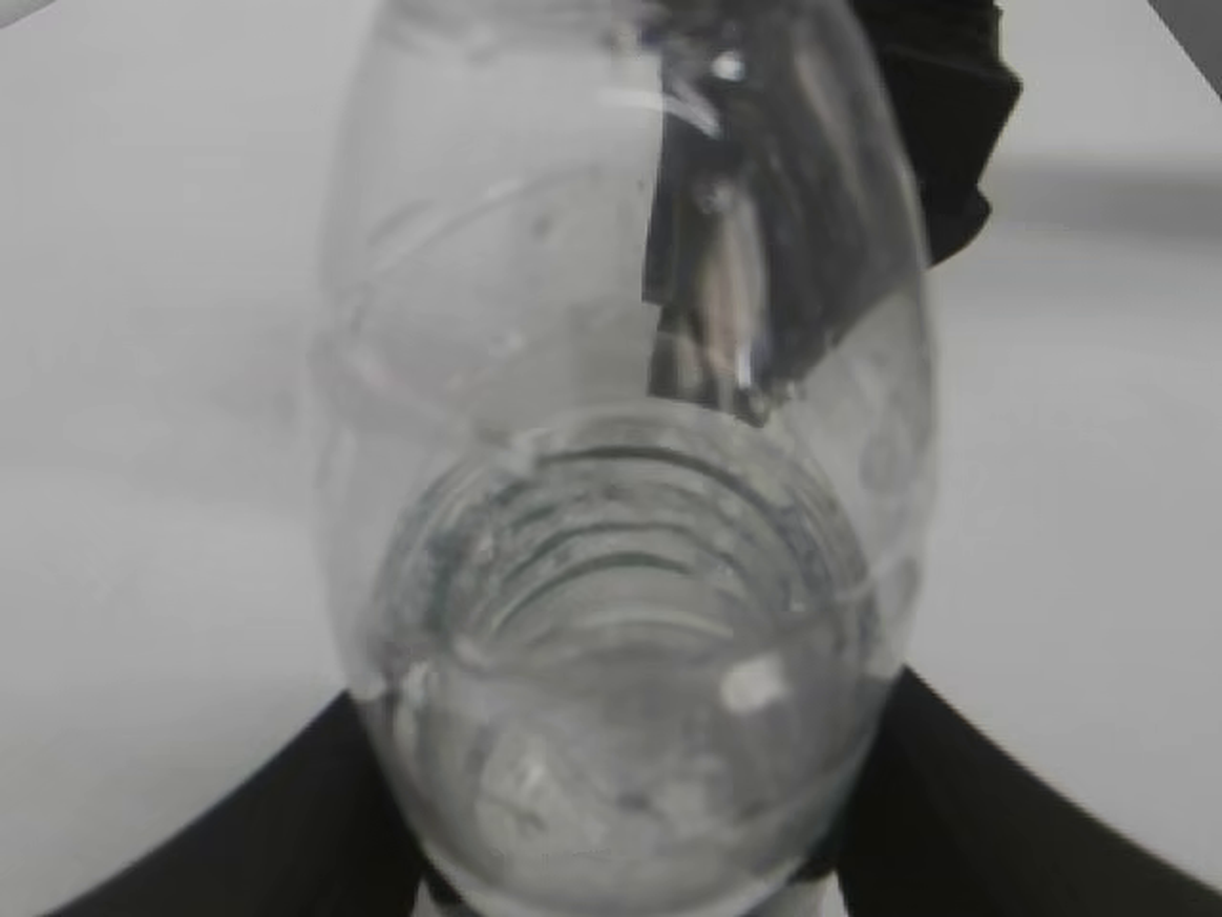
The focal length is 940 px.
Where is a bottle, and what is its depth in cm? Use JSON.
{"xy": [621, 358], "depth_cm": 27.0}
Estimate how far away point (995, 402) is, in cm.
24.5
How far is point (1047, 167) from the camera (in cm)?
34.1
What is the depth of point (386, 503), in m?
0.227
